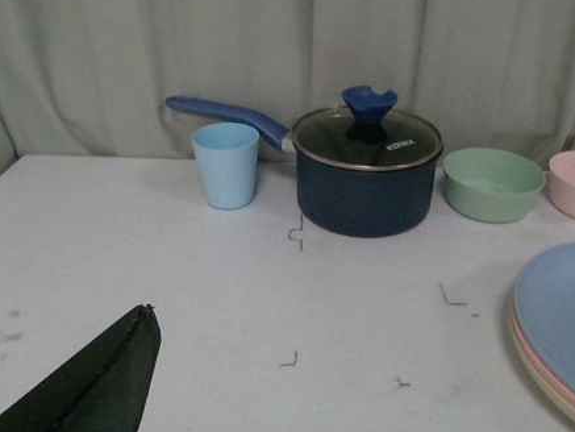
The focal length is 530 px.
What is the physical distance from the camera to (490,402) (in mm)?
391

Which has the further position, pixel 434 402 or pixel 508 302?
pixel 508 302

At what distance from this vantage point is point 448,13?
56.2 cm

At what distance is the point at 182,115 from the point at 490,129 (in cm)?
39.4

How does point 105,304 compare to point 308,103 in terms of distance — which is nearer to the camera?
point 105,304

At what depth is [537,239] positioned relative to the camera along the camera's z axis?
0.572m

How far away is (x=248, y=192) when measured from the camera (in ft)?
2.042

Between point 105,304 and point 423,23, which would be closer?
point 105,304

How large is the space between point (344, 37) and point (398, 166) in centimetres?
18.1

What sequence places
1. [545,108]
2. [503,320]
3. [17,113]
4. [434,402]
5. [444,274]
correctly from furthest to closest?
[17,113]
[545,108]
[444,274]
[503,320]
[434,402]

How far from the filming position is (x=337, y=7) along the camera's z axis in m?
0.576

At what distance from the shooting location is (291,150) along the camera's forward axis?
0.604 m

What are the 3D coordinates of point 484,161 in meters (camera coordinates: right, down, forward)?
(0.252, -0.070, 0.656)

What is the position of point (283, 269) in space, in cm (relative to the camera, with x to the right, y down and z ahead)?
(-0.4, 5.3, 53.2)

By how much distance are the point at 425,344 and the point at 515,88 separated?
1.177 feet

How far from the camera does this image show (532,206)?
1.965 feet

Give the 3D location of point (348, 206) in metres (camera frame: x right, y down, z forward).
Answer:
(0.064, -0.011, 0.552)

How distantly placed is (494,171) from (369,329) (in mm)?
316

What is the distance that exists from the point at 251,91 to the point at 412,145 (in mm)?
217

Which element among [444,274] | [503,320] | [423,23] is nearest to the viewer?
[503,320]

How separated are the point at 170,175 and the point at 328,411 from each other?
403 mm

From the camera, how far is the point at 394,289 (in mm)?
504

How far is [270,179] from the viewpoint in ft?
2.242
